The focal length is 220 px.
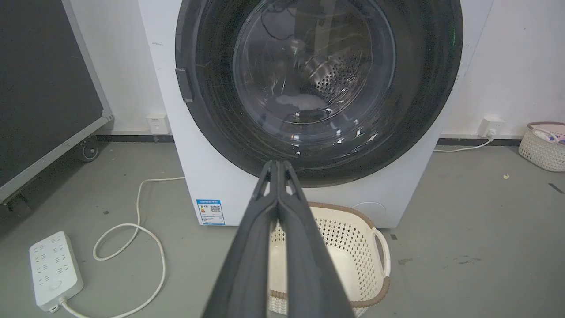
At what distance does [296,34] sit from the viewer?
402mm

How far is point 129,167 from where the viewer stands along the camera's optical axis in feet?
3.21

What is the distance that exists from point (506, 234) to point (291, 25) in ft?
3.00

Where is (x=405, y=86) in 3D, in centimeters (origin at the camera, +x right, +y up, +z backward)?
(22.5, 12.5, -39.0)

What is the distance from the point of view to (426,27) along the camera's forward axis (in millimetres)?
337

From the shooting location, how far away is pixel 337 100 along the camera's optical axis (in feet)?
1.53

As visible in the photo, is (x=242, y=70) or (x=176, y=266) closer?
(x=242, y=70)

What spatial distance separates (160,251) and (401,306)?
666 millimetres

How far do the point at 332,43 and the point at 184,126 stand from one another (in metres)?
0.35

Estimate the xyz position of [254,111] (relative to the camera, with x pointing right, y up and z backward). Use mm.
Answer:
(-62, 94, -475)

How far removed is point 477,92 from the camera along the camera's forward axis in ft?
3.17

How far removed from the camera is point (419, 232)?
0.69m

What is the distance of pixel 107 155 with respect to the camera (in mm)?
1070

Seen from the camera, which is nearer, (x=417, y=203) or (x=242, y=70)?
(x=242, y=70)

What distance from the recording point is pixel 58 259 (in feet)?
1.87

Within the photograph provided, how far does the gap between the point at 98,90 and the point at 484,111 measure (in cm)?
187.0

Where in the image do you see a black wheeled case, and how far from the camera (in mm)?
(44, 88), 733 mm
